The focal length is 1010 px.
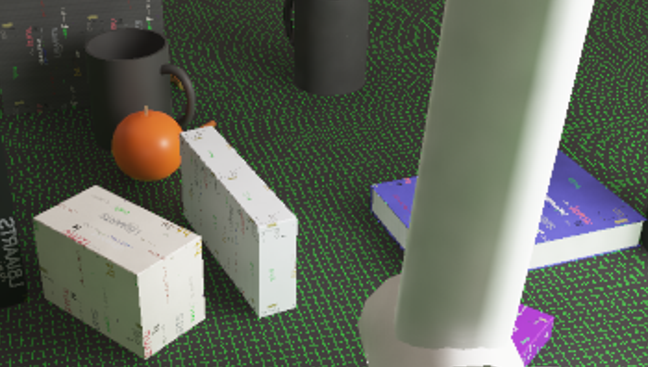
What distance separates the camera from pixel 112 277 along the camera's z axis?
2.446 ft

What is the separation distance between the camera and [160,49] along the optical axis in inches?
41.70

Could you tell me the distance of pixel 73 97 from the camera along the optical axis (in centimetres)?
112.3

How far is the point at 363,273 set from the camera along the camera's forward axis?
871mm

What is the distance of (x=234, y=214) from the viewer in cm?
81.2
